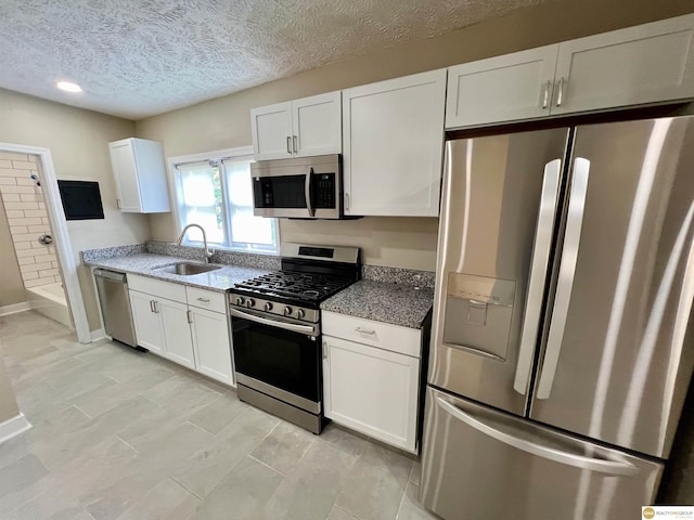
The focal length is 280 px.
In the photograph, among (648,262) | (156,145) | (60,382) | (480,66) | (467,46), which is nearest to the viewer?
(648,262)

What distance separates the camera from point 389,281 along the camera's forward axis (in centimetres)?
212

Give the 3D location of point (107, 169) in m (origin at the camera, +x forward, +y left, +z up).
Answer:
(3.21, 2.78, 1.05)

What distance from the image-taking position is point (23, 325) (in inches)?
142

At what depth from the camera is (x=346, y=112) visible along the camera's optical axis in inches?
68.1

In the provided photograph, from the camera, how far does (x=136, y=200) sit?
3090mm

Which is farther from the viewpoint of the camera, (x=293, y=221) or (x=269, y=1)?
(x=293, y=221)

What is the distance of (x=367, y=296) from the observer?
6.01 ft

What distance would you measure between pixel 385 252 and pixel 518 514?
1534 mm

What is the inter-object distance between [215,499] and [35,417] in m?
1.69

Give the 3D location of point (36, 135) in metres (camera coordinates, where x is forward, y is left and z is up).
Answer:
(2.65, 2.99, 1.19)

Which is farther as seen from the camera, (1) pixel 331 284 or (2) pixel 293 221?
(2) pixel 293 221

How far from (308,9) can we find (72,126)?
3.02 m

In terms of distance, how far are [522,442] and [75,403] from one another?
10.0 ft

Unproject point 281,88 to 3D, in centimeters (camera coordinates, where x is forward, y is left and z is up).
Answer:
(234, 56, 146)

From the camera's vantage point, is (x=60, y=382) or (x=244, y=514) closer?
(x=244, y=514)

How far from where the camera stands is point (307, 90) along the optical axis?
7.29 feet

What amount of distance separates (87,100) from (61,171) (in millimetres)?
777

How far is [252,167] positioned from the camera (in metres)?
2.11

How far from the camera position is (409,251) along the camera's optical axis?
2.03 m

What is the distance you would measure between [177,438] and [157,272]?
57.2 inches

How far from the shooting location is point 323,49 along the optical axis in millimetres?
1875

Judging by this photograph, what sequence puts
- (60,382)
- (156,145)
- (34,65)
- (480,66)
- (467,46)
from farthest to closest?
(156,145), (60,382), (34,65), (467,46), (480,66)
